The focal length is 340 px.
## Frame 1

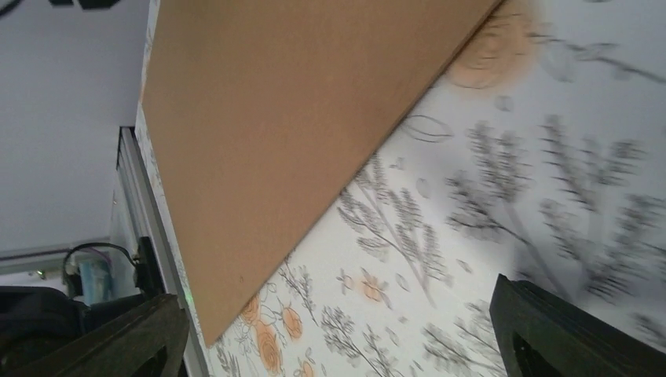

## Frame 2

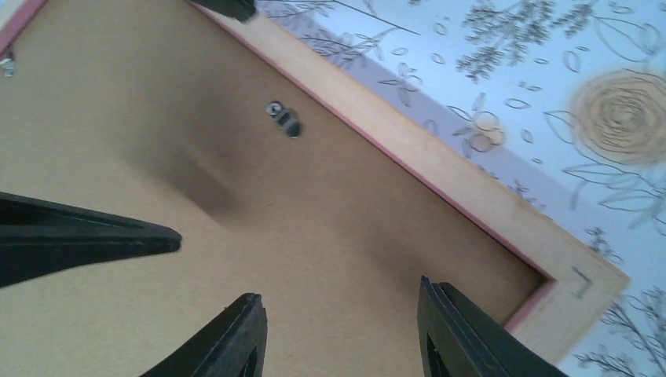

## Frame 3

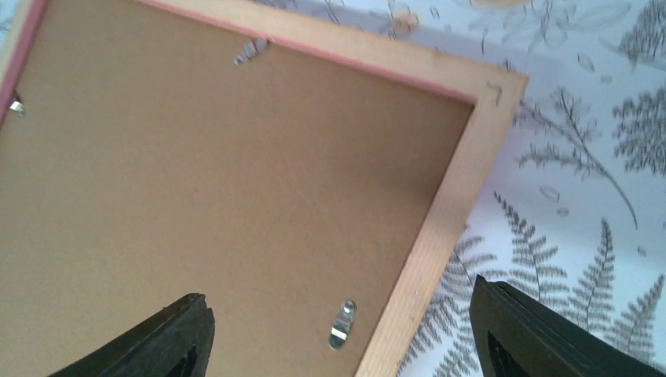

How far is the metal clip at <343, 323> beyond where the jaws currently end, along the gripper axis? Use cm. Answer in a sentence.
In the pointing direction, the distance still to close between the jaws and the metal clip at <343, 323> is 5.2 centimetres.
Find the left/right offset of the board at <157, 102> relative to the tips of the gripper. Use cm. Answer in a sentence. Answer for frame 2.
The TCP must translate sideways to align with the board at <157, 102>, by 10.1 centimetres to the left.
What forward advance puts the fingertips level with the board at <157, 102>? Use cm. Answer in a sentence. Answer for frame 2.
Looking down the gripper's axis, the fingertips are behind the board at <157, 102> by 11.0 centimetres.
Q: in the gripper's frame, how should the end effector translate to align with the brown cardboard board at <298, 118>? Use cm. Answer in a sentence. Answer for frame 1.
The end effector points straight at the brown cardboard board at <298, 118> after shifting 2.2 centimetres to the left and 3.3 centimetres up.
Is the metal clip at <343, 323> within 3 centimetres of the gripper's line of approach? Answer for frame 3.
No
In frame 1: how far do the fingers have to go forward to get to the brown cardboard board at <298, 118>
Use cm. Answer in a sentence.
Looking down the gripper's axis, the fingertips are behind the brown cardboard board at <298, 118> by 9.4 centimetres.
